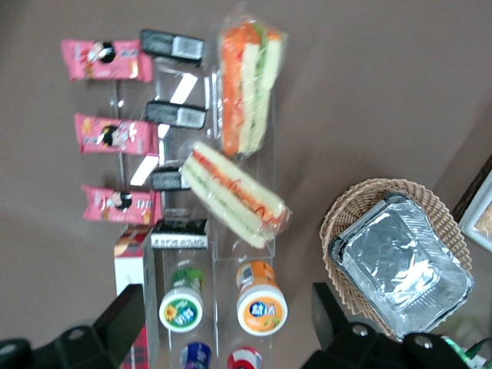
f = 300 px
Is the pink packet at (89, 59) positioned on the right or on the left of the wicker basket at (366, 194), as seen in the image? left
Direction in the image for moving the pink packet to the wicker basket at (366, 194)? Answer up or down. down
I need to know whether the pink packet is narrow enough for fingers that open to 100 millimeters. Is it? yes
